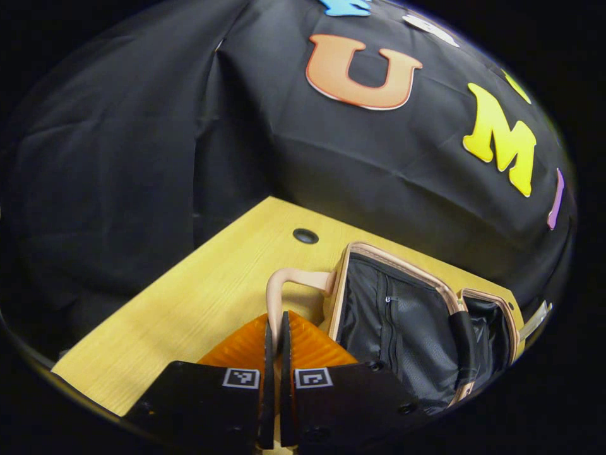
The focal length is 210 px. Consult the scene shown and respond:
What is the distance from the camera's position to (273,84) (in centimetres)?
38.2

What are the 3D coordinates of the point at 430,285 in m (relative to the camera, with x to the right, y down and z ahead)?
(0.207, 0.103, 0.264)

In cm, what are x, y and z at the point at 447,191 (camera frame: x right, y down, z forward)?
(37.2, -10.4, 41.5)

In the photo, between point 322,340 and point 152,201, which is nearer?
point 322,340

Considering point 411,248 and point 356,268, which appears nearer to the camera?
point 356,268

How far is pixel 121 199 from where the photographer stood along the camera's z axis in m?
0.360

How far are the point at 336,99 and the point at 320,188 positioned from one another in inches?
10.21

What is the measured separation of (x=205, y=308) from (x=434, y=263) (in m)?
0.559

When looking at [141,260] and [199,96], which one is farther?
[141,260]

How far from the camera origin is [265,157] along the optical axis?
48.6 centimetres

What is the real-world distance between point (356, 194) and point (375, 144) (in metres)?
0.147

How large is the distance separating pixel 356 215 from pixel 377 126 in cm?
26.0

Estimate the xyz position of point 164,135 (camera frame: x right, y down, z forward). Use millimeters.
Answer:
(-345, -272, 376)

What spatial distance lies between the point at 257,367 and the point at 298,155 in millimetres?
480

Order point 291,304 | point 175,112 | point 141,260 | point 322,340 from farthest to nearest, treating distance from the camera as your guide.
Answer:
point 141,260, point 175,112, point 291,304, point 322,340

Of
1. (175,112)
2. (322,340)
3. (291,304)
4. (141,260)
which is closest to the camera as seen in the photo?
(322,340)

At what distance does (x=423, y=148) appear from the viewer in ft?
1.270

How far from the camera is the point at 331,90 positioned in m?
0.373

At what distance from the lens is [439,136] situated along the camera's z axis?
0.361m

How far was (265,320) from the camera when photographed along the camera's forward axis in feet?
0.390

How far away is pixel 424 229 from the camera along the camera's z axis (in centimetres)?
47.6

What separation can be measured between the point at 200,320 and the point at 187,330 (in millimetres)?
21

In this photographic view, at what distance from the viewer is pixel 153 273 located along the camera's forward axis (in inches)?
20.15
